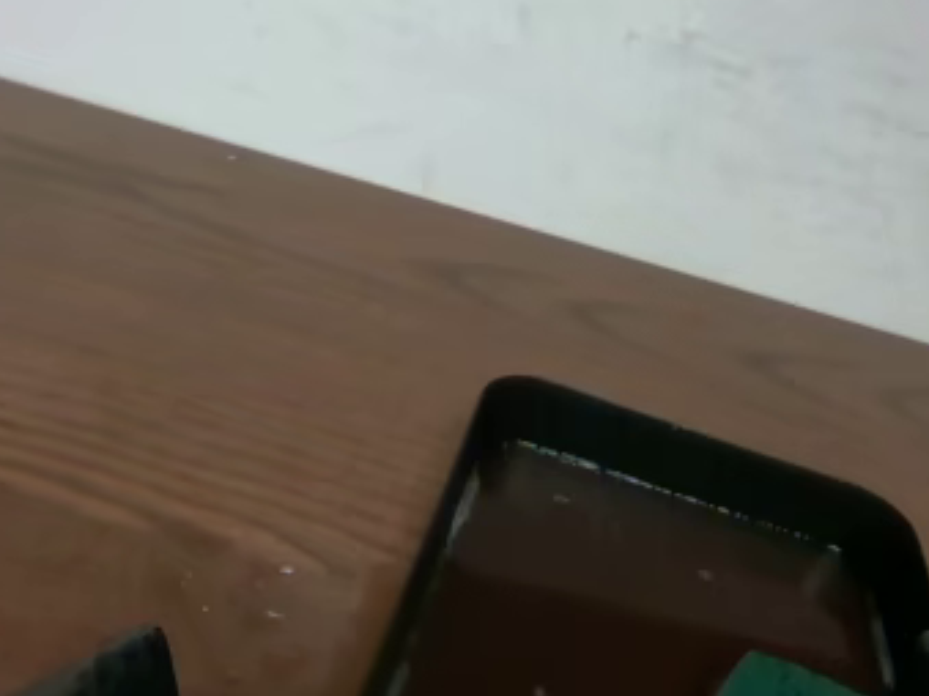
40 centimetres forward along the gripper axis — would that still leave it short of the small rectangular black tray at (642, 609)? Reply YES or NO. NO
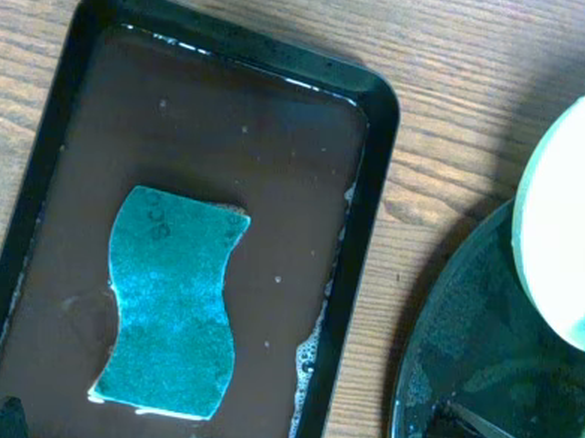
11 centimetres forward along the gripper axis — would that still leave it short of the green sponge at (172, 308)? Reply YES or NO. YES
